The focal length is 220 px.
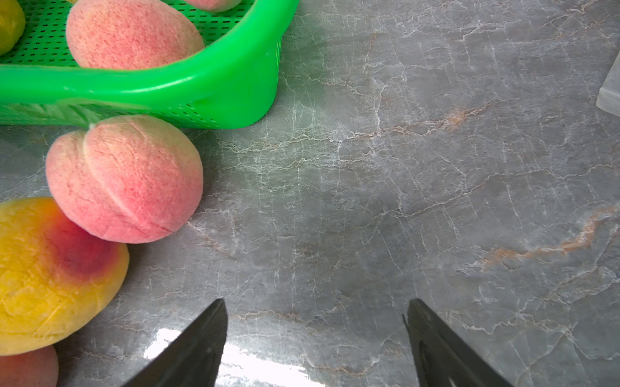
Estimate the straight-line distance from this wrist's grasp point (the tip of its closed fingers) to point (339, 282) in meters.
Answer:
0.062

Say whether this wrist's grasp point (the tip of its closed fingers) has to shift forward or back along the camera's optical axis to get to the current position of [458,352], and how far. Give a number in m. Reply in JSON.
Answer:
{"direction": "back", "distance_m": 0.026}

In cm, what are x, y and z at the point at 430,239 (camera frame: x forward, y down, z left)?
(15.6, 3.4, -8.4)

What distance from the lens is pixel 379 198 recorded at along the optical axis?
0.541 feet

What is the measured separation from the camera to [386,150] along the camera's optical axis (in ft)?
0.568

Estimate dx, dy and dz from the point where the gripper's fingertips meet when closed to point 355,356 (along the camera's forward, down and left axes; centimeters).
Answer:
(4.8, 5.2, -2.7)

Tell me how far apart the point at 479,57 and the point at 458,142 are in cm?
7.8

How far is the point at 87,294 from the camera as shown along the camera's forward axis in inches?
4.97

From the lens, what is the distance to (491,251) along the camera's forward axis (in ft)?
0.499

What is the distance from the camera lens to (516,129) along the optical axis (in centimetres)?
17.0

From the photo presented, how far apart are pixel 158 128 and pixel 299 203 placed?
0.099m

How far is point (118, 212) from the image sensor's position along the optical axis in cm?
11.6

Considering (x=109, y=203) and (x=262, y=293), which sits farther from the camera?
(x=262, y=293)

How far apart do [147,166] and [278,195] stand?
8.4 centimetres

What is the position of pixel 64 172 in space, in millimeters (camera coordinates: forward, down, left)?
(112, -8, 128)

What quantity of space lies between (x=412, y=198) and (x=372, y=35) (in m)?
0.142

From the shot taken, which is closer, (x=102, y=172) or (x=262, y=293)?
(x=102, y=172)

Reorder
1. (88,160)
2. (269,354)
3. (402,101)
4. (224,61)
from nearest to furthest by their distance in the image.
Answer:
(224,61)
(88,160)
(269,354)
(402,101)

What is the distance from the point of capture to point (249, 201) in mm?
171

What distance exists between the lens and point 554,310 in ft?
0.464

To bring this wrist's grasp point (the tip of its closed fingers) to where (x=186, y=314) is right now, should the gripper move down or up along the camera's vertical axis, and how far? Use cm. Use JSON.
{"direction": "down", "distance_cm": 3.3}

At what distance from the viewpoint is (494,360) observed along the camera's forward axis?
0.137 meters

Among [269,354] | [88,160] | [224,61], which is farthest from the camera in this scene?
[269,354]

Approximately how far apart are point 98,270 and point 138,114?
0.091 meters

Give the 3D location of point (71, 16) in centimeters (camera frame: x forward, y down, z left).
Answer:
(12.5, -9.2, 13.9)

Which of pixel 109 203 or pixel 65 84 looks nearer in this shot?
pixel 65 84
